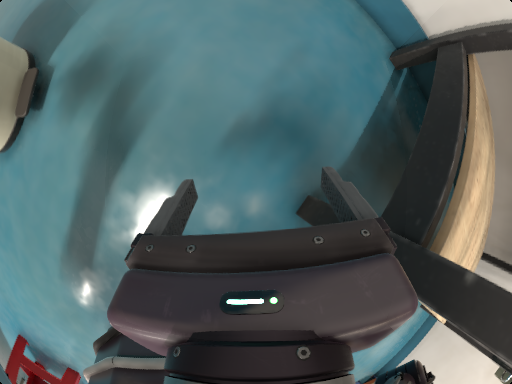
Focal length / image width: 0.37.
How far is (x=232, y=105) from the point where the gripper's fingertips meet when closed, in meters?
0.182

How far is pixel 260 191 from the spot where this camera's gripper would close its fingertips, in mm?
163

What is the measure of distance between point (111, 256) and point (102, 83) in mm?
311

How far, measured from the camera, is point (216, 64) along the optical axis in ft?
0.860

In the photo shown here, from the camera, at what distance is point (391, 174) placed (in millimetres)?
412

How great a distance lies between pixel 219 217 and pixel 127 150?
19.1cm

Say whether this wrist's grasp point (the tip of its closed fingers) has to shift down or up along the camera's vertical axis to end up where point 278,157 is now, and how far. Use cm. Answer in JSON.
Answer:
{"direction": "up", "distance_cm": 5.1}

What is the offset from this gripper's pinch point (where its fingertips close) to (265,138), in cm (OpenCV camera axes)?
(1.4, -8.1, 14.6)

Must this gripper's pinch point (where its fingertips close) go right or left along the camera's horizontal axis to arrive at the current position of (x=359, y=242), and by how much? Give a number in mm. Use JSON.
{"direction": "right", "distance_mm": 38}

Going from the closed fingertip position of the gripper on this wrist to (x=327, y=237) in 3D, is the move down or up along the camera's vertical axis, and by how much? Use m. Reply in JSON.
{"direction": "down", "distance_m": 0.026}

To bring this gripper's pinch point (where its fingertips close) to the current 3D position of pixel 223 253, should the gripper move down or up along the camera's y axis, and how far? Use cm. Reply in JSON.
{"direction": "down", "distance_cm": 3.1}

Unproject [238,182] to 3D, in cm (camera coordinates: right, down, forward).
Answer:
(-2.9, -1.6, 31.3)

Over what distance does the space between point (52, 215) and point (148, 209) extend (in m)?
0.233

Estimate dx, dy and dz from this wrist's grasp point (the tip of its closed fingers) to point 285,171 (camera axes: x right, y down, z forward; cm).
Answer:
(5.0, -2.8, 16.7)

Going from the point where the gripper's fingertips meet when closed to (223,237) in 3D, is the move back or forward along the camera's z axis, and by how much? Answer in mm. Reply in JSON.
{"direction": "back", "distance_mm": 87}

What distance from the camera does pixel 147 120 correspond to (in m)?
0.254

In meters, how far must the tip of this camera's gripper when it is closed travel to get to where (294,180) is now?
0.188

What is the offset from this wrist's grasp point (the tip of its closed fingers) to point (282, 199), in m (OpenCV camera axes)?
(0.046, 0.022, 0.177)

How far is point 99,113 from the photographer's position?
225 millimetres

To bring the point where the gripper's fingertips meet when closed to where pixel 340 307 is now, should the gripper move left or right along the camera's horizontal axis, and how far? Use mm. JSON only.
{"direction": "right", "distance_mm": 23}
